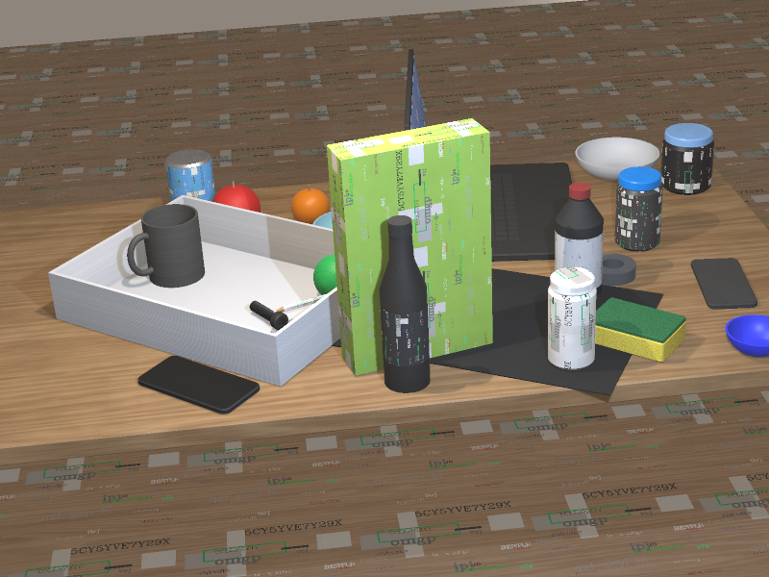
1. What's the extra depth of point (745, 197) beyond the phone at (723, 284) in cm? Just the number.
248
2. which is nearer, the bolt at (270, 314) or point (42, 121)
bolt at (270, 314)
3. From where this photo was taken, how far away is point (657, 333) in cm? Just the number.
180
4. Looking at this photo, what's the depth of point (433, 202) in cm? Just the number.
174
